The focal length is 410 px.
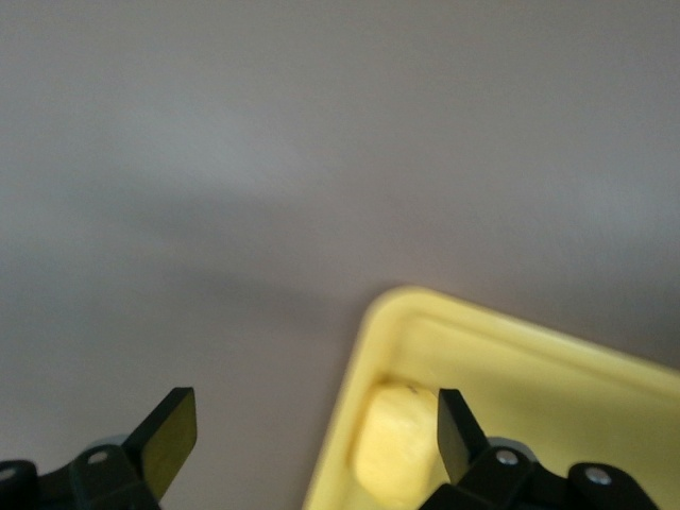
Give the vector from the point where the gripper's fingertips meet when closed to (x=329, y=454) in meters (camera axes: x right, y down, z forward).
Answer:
(0.000, 0.095, 0.167)

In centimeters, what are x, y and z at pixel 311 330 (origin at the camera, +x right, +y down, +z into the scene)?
(-2.6, 6.0, 34.6)

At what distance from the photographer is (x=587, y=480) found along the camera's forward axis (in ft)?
0.308

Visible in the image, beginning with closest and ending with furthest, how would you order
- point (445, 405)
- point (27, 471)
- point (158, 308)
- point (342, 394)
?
1. point (27, 471)
2. point (445, 405)
3. point (342, 394)
4. point (158, 308)

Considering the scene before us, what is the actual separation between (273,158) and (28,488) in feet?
0.921

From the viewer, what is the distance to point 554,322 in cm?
30.8

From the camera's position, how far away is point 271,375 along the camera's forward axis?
0.357 m

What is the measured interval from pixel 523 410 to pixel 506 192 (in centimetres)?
16.9

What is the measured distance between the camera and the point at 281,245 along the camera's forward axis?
0.346 metres

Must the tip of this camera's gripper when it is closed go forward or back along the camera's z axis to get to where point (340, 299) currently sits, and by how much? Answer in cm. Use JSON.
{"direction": "forward", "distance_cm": 17.5}

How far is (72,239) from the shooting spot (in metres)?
0.388

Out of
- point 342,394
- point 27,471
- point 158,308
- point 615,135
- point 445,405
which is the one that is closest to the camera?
point 27,471

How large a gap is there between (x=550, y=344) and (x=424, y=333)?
0.092 m

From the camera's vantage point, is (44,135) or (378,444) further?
(44,135)

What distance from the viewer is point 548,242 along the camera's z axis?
303 mm

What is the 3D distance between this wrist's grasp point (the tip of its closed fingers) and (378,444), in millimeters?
155

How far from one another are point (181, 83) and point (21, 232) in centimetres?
22.0

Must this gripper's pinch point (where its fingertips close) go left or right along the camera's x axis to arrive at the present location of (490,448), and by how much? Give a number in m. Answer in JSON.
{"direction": "right", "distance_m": 0.050}

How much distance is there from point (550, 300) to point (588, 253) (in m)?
0.043

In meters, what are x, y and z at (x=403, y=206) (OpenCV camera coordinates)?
(0.047, -0.041, 0.322)

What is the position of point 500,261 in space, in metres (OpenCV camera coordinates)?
(0.119, 0.002, 0.311)

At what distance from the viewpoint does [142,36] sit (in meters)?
0.357

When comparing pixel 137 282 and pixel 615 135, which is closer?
pixel 615 135

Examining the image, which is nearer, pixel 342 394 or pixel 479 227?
pixel 479 227

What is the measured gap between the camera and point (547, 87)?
0.295 metres

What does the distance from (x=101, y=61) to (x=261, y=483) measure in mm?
407

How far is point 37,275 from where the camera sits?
399 mm
